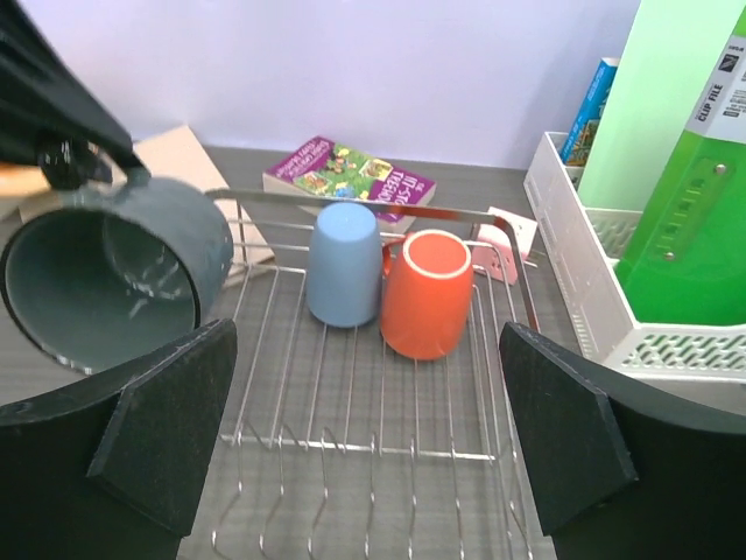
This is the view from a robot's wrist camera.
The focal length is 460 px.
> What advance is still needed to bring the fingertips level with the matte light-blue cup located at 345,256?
18 centimeters.
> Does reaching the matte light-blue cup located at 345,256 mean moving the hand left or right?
From what I can see, left.
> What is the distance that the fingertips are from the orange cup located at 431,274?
The fingertips are 22 centimeters from the orange cup located at 431,274.
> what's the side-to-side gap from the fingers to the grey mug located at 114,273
My estimate is 14 centimeters to the left.
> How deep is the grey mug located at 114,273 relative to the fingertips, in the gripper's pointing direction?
Close to 8 centimeters.
